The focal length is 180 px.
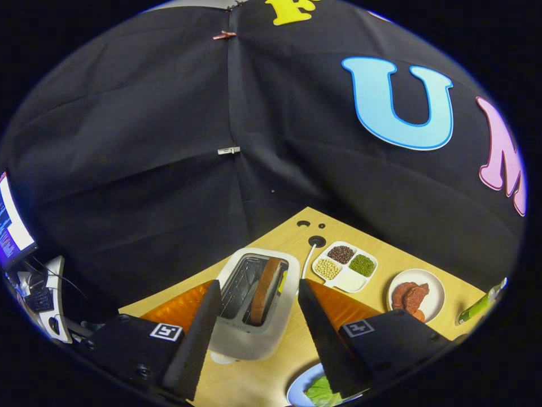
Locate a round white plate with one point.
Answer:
(436, 291)

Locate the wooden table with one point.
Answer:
[255, 379]

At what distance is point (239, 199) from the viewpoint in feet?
3.054

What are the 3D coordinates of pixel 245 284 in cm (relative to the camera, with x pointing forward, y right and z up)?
(25.9, -3.8, -14.2)

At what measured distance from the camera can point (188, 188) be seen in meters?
0.731

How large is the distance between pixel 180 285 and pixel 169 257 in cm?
41.1

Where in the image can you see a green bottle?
[478, 308]

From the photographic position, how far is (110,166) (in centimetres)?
45.5

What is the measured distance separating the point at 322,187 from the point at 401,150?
0.358 m

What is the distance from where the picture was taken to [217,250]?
90.6 centimetres

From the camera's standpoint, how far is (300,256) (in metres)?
0.503

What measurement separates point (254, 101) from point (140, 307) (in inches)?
37.46

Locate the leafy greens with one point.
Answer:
(322, 392)

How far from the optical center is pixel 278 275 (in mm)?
263

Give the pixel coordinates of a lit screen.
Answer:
(7, 224)

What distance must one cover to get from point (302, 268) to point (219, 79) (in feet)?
3.070

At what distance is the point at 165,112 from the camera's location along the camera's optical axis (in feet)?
1.784

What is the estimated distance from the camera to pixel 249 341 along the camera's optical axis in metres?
0.164

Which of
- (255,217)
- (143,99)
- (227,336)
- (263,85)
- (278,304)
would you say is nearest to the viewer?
(227,336)

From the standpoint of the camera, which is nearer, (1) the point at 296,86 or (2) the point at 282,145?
(1) the point at 296,86

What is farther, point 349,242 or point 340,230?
point 340,230

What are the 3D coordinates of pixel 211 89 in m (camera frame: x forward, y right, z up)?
(0.641, -0.252, 0.588)

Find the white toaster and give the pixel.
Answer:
(255, 317)
